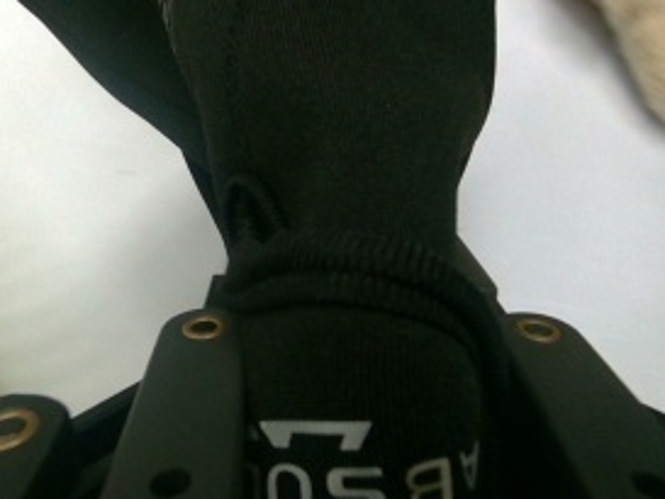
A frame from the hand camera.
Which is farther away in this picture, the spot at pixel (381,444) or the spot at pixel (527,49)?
spot at pixel (527,49)
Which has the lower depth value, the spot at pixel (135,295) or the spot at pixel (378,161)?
spot at pixel (378,161)
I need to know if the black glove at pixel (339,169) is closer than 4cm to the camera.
No
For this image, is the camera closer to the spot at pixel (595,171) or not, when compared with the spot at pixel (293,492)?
No
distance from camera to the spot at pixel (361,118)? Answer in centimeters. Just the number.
8.0
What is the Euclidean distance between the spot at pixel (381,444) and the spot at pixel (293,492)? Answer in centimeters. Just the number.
1.2
